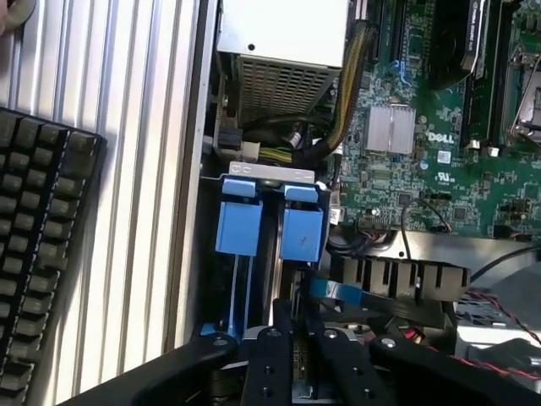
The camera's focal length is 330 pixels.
Question: Compared with the motherboard @ [423, 169], is the spot at [217, 16] farther from the camera? Answer yes or no.
Answer: no

Question: Work out how far the spot at [82, 64] is from the camera's viewpoint. Roughly is fine.
Answer: about 31 cm

Question: Please report the distance between the lens and the spot at [189, 38]. Roughly is fine.
Answer: about 32 cm

Question: Depth ordering question: the keyboard @ [38, 245] in front of the spot at [324, 220] relative to the camera? Answer yes or no.
Answer: no

Question: Distance, the keyboard @ [38, 245] to the spot at [111, 216]? Roughly is fine.
Answer: about 6 cm

Question: I want to know how far the spot at [407, 209] is from the camera. Roughly is fine.
Answer: about 32 cm

Question: What is the Euclidean distance between the motherboard @ [423, 169] and the spot at [537, 186]? Roughly is fine.
Answer: about 12 cm

Question: Given 20 cm, is the spot at [111, 216] nearer the camera than that? Answer yes or no.
Answer: no

